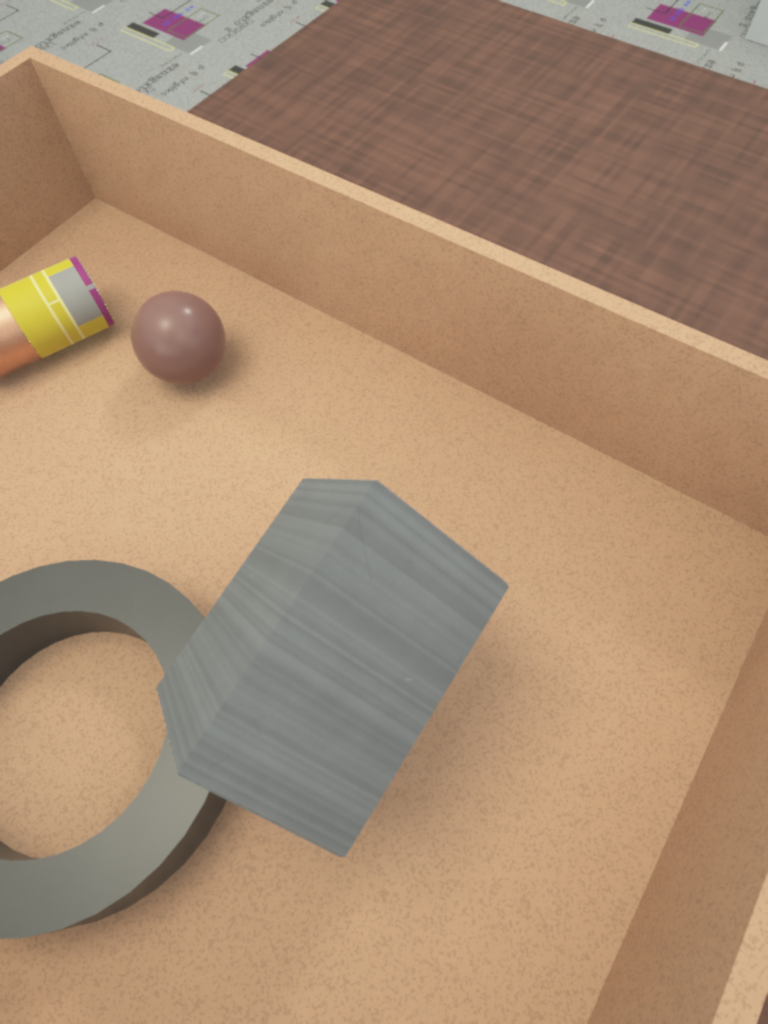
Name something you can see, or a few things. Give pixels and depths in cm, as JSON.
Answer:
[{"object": "ball", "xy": [178, 337], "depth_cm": 26.9}]

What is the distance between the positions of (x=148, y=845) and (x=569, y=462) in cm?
20.7

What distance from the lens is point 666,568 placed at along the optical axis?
25.3cm

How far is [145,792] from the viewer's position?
0.198m

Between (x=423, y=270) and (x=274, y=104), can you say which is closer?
(x=423, y=270)

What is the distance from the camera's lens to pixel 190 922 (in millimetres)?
203

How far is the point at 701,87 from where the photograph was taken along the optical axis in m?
0.400

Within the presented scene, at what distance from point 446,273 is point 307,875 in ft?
0.708

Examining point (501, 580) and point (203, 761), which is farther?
point (501, 580)

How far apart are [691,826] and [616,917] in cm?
3.7

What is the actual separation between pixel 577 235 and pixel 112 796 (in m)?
0.332

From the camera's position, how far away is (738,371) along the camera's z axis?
208 millimetres

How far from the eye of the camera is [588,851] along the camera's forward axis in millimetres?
209

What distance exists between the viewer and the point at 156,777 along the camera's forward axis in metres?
0.200

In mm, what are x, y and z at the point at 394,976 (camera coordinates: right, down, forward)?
(3, 138, 195)

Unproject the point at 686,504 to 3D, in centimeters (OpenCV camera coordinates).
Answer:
(12.2, -0.3, 26.5)

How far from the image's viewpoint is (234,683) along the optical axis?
149 millimetres

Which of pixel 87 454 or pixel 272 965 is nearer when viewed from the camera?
pixel 272 965
